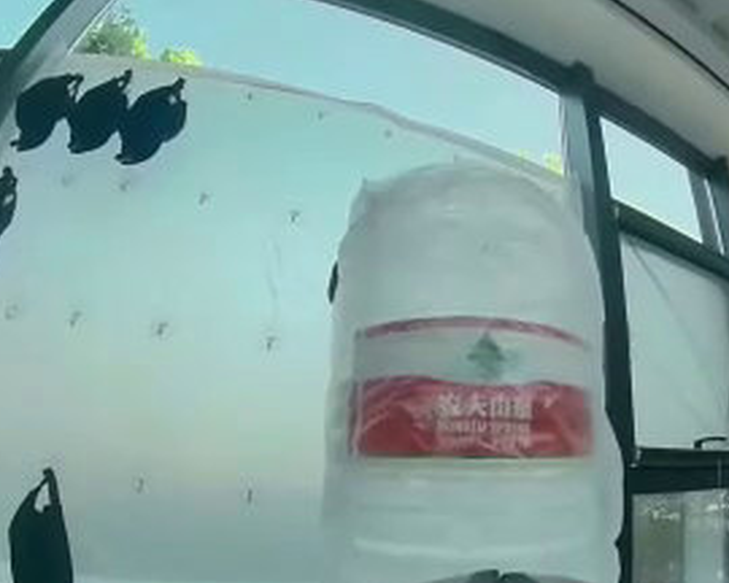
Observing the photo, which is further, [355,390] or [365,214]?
[365,214]

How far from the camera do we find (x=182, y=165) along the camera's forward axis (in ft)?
3.45

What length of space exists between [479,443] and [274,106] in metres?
1.17

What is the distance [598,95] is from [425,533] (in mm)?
1880

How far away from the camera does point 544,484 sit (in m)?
0.24

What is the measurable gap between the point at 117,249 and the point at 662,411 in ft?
5.05

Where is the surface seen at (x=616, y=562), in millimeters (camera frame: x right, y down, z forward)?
(211, 240, 260)

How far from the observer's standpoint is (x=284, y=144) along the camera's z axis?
1131mm

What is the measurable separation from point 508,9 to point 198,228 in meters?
1.35

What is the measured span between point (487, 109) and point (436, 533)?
4.766 feet

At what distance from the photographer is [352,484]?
274mm

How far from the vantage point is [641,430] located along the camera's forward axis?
0.94m

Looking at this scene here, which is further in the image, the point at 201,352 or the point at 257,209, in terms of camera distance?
the point at 257,209

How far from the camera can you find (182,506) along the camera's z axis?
0.76 meters

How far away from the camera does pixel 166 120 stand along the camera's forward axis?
43.02 inches

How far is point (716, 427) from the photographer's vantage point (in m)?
1.00

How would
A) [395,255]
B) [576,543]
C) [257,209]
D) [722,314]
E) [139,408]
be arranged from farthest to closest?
[722,314] > [257,209] > [139,408] > [395,255] > [576,543]

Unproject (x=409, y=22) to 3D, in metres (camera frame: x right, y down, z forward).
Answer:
(0.112, -1.002, 1.439)

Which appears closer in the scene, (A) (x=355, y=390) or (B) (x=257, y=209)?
(A) (x=355, y=390)

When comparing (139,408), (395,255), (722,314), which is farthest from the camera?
(722,314)

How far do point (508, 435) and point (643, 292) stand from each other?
121.3cm

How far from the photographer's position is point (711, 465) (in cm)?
90.4

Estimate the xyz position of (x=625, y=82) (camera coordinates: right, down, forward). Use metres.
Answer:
(1.043, -0.963, 1.466)
